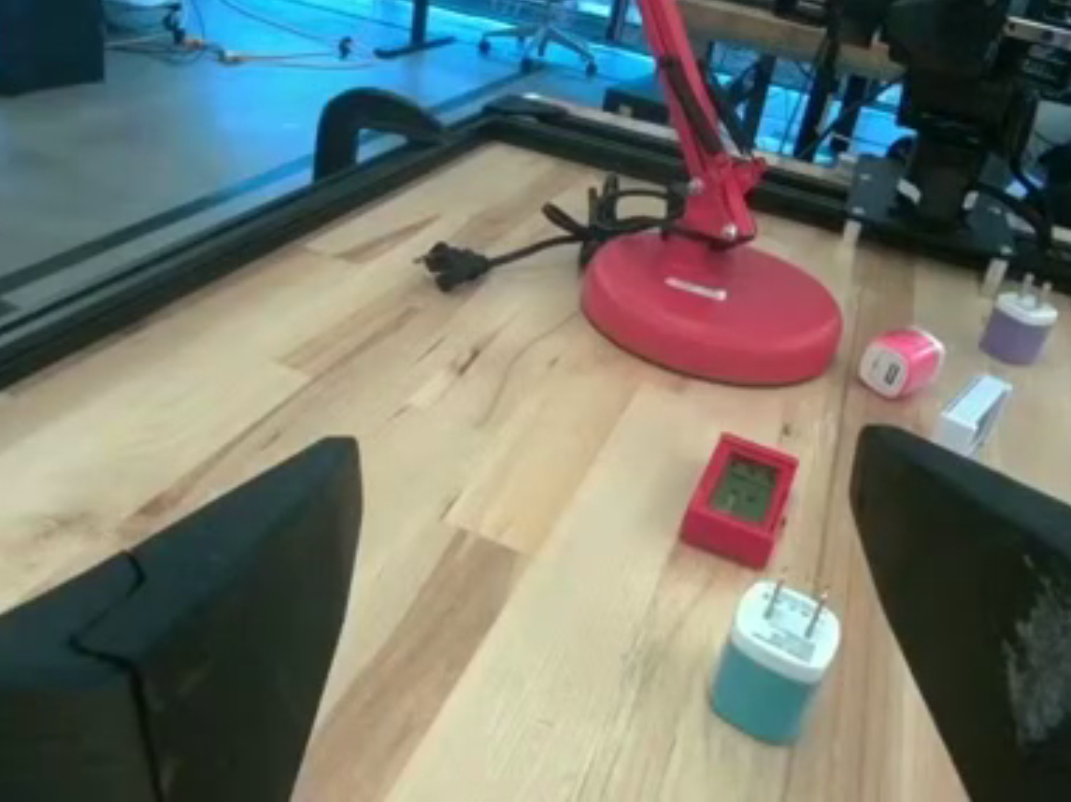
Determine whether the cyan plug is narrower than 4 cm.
yep
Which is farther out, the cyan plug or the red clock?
red clock
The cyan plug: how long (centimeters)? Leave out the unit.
4.5
